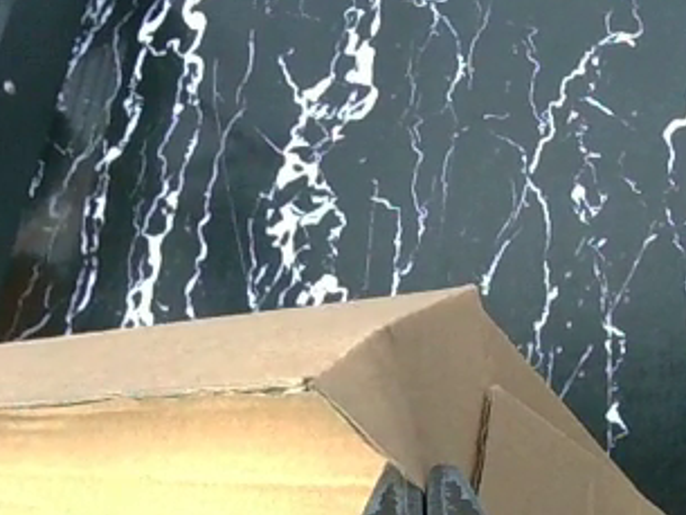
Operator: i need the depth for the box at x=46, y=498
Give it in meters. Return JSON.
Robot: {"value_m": 0.249}
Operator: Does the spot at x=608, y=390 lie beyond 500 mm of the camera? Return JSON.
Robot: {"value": false}
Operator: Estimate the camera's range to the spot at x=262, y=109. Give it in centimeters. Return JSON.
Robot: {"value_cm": 53.6}
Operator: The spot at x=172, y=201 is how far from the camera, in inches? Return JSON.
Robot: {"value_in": 21.5}
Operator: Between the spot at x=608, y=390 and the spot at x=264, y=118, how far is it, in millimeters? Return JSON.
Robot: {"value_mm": 278}
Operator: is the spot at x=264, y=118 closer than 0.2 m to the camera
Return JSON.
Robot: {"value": false}
